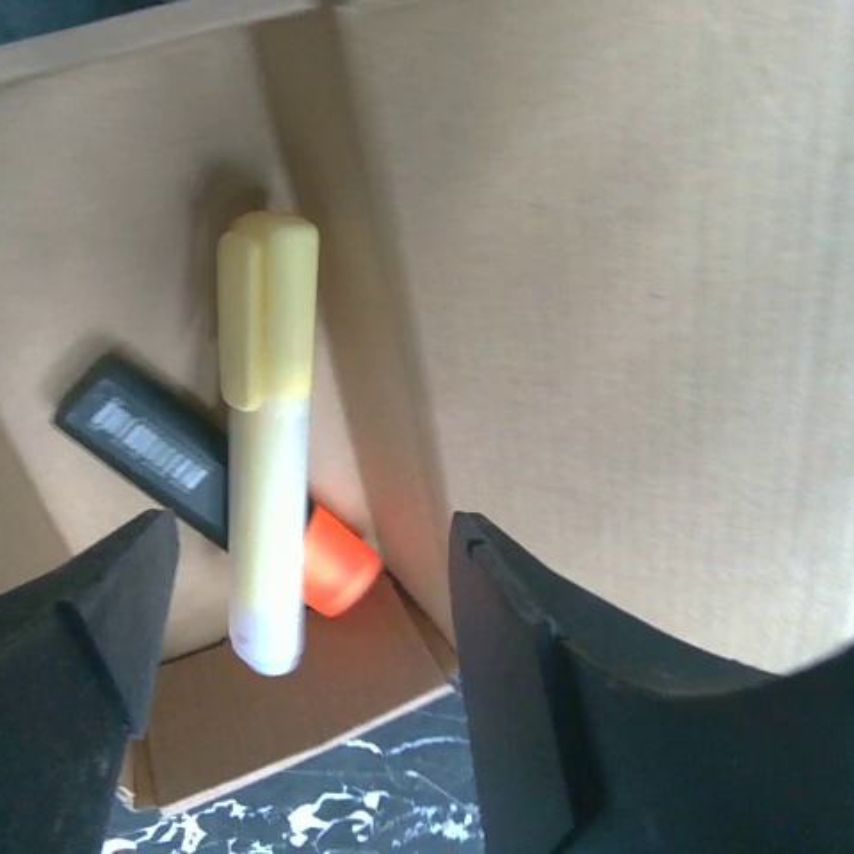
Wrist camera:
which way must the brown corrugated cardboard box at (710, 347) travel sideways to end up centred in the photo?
left
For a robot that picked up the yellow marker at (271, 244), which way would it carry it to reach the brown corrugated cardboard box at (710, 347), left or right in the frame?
right
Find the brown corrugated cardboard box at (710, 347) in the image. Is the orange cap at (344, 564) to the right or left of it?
left
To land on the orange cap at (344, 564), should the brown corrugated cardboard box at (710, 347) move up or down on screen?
down
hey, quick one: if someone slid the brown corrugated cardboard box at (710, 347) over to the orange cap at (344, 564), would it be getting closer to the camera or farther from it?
farther
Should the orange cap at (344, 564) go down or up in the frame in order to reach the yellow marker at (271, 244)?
up
